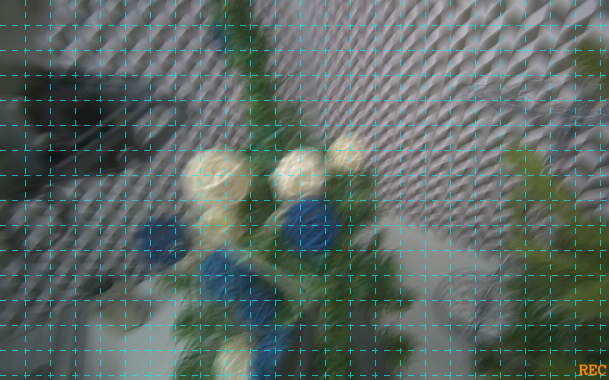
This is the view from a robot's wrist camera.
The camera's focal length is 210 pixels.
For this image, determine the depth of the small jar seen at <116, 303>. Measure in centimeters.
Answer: Depth: 40.2 cm.
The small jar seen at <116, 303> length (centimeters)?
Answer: Roughly 12.1 cm at its longest.
